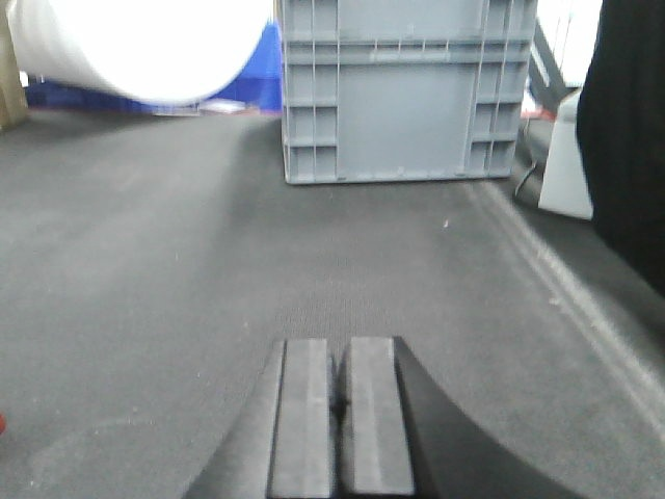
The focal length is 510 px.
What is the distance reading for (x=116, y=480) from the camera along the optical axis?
33.2 centimetres

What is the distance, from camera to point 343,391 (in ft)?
0.318

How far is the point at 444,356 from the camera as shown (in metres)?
0.453

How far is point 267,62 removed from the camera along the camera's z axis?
1.582 metres

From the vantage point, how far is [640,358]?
1.472ft

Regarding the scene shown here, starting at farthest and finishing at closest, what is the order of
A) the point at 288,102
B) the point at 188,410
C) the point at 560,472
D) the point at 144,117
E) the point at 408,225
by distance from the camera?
the point at 144,117, the point at 288,102, the point at 408,225, the point at 188,410, the point at 560,472

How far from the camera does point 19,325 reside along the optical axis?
1.618ft

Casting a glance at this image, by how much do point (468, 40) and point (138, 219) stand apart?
564mm

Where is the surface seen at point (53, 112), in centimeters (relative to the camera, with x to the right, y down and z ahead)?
(-73.9, -31.6, 136.6)

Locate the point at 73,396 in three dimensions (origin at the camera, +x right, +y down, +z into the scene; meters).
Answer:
(-0.203, 0.129, 0.405)

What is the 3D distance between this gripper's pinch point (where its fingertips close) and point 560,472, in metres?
0.295

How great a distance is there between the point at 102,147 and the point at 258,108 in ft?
2.145

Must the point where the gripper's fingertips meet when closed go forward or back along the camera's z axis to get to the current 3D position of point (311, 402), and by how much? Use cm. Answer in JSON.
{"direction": "back", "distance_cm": 3.3}

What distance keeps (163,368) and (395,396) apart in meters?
0.385

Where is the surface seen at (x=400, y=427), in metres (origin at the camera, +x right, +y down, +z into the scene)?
(0.012, 0.034, 0.090)

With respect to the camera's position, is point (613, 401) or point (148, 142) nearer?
point (613, 401)

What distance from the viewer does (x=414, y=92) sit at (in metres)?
0.830

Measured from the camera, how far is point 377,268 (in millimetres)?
603

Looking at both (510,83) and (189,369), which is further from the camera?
(510,83)

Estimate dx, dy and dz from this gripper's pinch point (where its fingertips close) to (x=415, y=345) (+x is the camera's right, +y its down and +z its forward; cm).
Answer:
(7.4, 7.3, 34.7)

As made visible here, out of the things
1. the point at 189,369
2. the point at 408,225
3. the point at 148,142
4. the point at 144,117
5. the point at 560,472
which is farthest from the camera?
the point at 144,117

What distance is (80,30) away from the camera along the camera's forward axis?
3.518ft

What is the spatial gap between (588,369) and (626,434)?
0.073m

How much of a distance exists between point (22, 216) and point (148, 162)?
0.283 m

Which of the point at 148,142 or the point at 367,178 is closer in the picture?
the point at 367,178

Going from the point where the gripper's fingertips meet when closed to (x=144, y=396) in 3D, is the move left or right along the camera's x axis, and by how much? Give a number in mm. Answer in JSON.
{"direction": "left", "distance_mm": 147}

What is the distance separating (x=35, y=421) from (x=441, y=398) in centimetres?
38.9
